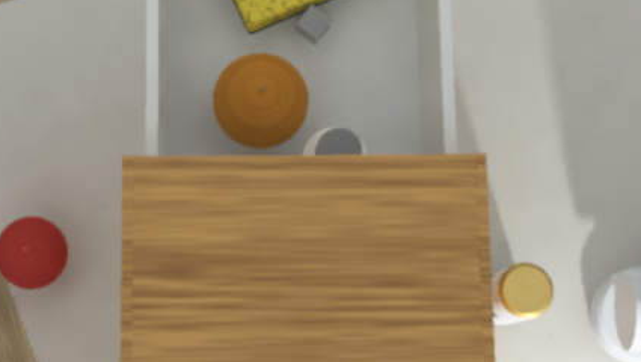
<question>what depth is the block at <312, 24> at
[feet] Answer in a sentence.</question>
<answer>Measured from the camera, the block at <312, 24> is 3.3 ft away.</answer>
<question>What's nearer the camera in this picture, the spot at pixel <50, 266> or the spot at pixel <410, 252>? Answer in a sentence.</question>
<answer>Of the spot at pixel <50, 266> and the spot at pixel <410, 252>, the lower depth value goes to the spot at pixel <410, 252>.</answer>
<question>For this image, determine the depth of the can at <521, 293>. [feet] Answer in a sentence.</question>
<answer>Seen from the camera, the can at <521, 293> lies at a depth of 4.3 ft.</answer>
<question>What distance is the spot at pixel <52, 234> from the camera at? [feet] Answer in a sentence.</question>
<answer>The z-distance from the camera to the spot at pixel <52, 234> is 4.4 ft.</answer>
